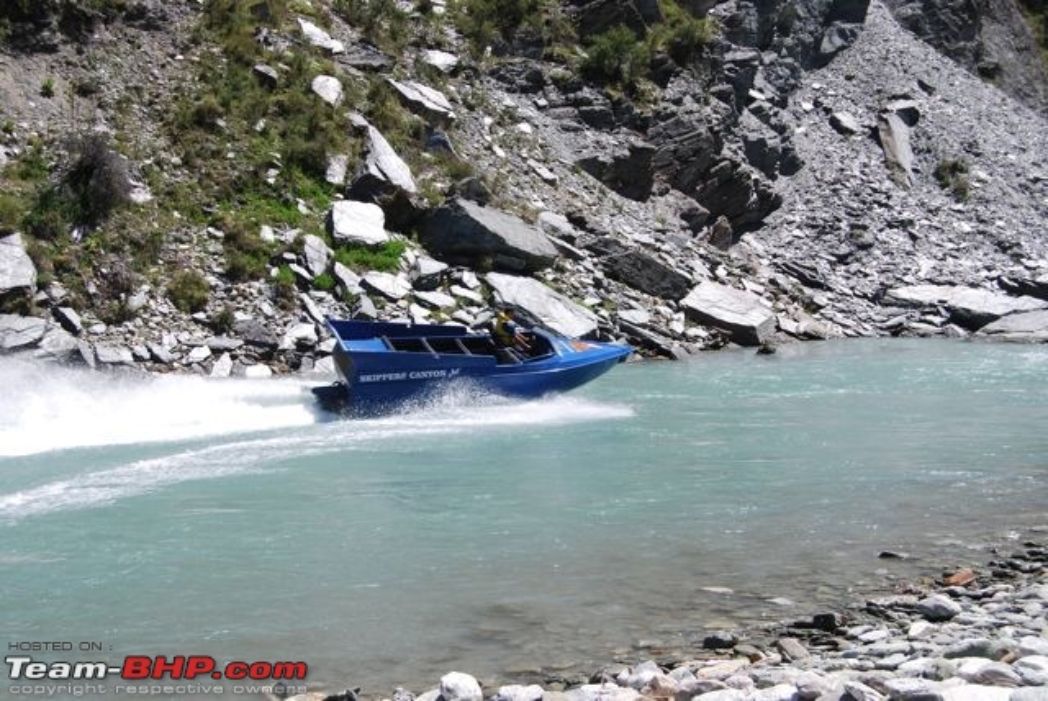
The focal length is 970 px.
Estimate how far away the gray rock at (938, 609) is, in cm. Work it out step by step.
Edge pixels: (918, 612), (959, 604)
True span ≈ 31.7 cm
Apparent span = √((959 - 918)² + (612 - 604)²) = 42 px
Distance from the camera = focal length × true span / apparent span = 970 × 31.7 / 42 = 732.1 cm
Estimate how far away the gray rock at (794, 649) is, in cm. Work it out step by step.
Edge pixels: (774, 642), (810, 655)
True span ≈ 27.0 cm
Apparent span = √((810 - 774)² + (655 - 642)²) = 38 px
Distance from the camera = focal length × true span / apparent span = 970 × 27.0 / 38 = 689.2 cm
